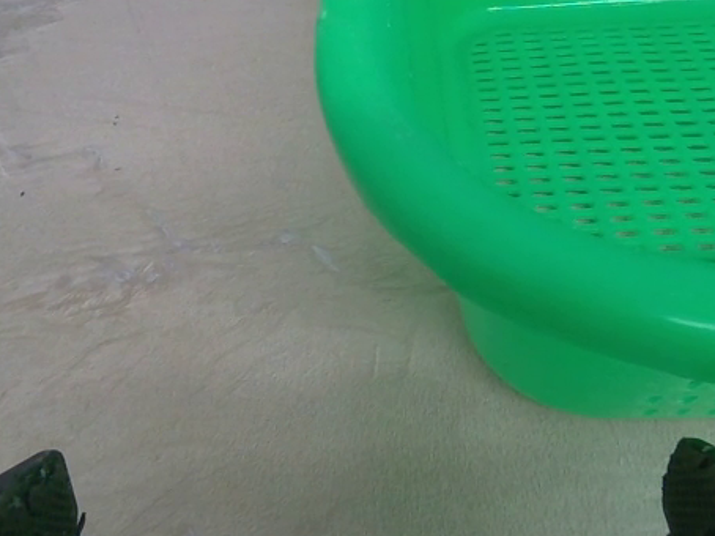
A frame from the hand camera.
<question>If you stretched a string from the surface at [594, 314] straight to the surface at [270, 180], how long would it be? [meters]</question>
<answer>0.169</answer>
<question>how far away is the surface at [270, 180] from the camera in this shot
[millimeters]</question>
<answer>228</answer>
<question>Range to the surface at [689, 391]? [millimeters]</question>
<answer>131</answer>
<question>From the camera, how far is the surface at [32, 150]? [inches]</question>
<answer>9.7</answer>
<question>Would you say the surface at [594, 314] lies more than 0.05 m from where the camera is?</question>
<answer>yep</answer>
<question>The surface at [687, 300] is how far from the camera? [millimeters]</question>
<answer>75</answer>
